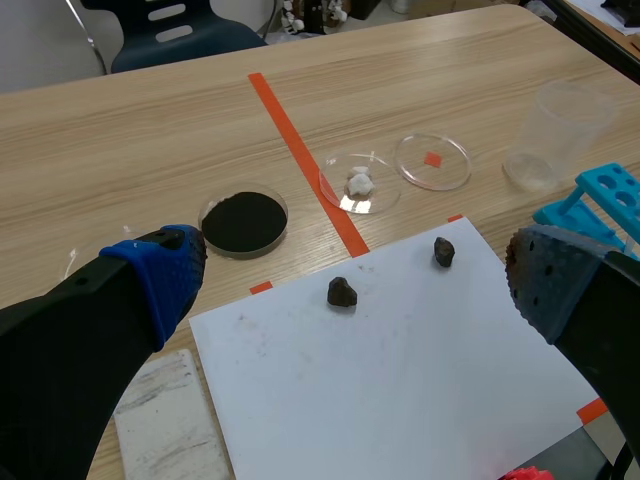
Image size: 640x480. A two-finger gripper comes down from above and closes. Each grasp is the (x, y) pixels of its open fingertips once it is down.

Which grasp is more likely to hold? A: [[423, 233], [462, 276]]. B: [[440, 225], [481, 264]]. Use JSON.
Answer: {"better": "A", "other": "misses"}

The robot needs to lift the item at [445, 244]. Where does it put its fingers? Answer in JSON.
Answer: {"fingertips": [[421, 254], [460, 255]]}

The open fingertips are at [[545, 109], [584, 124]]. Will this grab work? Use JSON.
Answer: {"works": false, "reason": "too_narrow"}

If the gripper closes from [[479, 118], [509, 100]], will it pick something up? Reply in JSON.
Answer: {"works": false, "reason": "misses"}

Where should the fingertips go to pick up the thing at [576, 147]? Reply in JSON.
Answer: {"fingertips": [[523, 101], [606, 139]]}

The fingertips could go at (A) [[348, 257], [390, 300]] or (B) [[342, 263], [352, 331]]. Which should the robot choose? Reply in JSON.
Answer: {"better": "B", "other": "misses"}

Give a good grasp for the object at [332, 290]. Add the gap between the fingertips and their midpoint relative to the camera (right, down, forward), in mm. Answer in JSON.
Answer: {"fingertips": [[315, 289], [369, 302]], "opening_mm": 49, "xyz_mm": [17, 44, 350]}

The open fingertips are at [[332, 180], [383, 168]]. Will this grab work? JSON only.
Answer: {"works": true}

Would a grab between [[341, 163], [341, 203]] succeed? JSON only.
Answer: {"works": false, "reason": "slips"}

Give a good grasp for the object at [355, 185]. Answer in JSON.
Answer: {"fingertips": [[355, 158], [364, 211]]}

